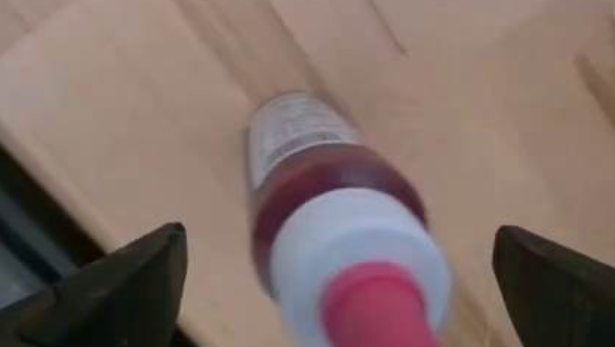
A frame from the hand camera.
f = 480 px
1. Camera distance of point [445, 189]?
17.8 centimetres
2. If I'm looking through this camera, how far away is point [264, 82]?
15.9 centimetres
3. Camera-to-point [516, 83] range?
16.8 centimetres
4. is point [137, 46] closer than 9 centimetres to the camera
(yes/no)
No
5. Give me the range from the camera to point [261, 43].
15.5 centimetres
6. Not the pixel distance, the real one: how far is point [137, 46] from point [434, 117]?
10.2 centimetres
